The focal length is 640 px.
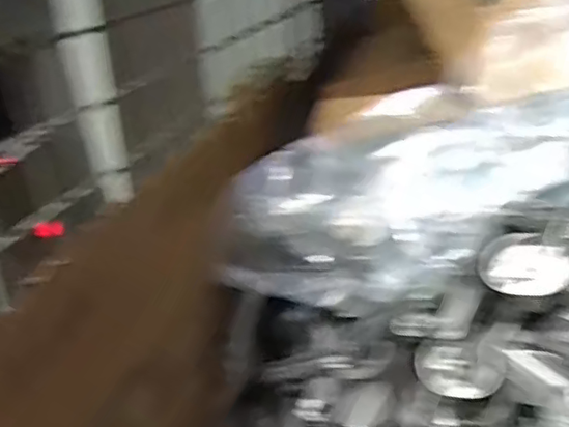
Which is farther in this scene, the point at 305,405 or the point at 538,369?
the point at 305,405

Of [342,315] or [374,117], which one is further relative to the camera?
[342,315]

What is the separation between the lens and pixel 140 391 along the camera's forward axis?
0.489 metres

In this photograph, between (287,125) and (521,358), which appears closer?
(521,358)

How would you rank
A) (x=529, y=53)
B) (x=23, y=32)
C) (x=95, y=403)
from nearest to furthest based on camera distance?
(x=95, y=403)
(x=529, y=53)
(x=23, y=32)

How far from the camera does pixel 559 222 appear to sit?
1.812 ft

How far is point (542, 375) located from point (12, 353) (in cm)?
44.1

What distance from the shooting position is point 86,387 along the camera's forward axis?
424 mm

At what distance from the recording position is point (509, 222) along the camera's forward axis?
1.805ft

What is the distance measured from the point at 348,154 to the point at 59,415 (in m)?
0.326

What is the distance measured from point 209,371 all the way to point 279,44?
40.8 centimetres

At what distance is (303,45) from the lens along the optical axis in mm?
833

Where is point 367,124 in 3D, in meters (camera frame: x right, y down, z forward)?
(0.075, -0.080, 0.583)

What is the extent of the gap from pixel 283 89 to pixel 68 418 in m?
0.465

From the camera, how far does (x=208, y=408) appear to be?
22.79 inches

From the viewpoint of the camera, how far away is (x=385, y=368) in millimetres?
601

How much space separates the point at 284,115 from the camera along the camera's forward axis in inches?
30.51

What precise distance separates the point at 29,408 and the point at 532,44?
1.767ft

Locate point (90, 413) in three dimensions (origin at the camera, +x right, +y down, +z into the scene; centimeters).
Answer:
(-13.3, 13.7, 43.9)

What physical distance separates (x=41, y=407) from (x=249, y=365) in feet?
0.893

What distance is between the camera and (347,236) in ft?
1.963

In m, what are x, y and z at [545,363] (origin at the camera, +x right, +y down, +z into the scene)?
(0.231, 0.132, 0.570)

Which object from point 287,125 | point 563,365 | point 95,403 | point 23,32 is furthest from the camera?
point 23,32
